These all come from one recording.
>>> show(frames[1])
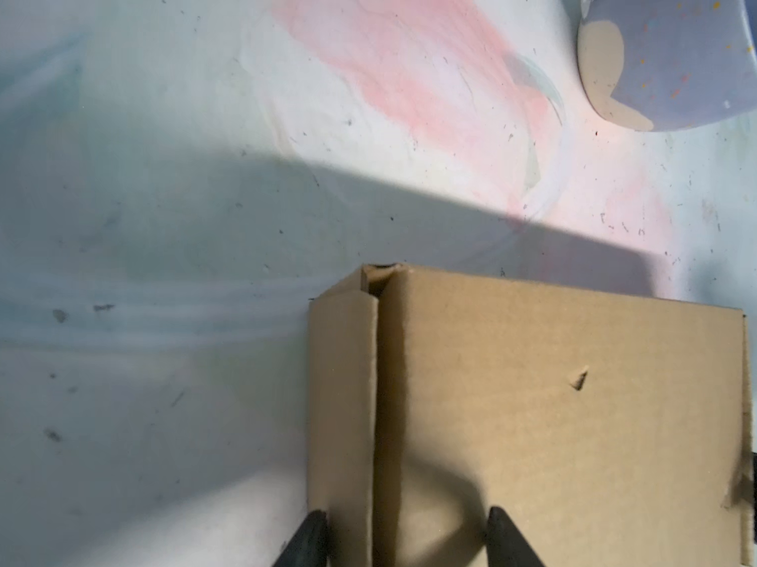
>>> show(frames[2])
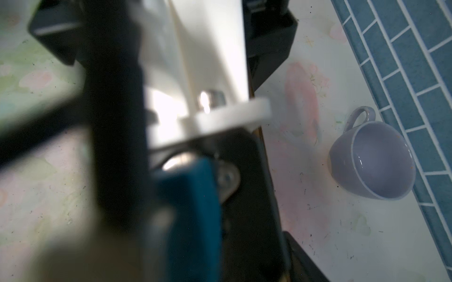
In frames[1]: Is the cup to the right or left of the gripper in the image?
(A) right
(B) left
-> A
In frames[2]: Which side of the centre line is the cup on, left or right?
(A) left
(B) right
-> B
